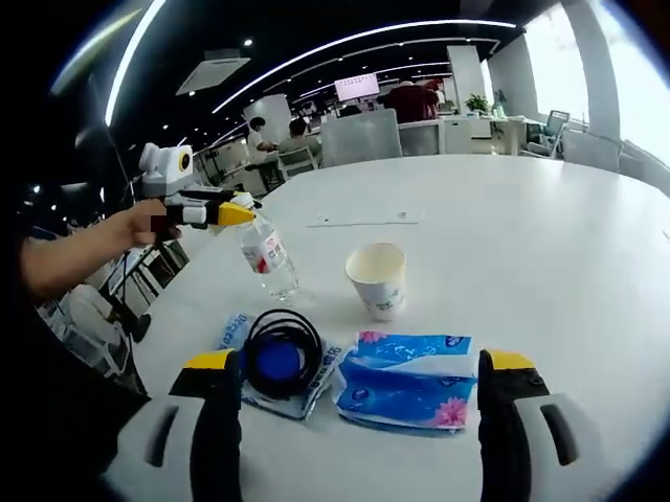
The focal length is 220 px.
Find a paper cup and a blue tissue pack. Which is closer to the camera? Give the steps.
Paper cup: pixel (375, 267), depth ≈ 28.3 cm
Blue tissue pack: pixel (410, 382), depth ≈ 17.7 cm
Comparison: 17.7 < 28.3
Closer: blue tissue pack
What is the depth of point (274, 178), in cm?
341.4
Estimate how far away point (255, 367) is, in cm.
25.9
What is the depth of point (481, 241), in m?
0.37
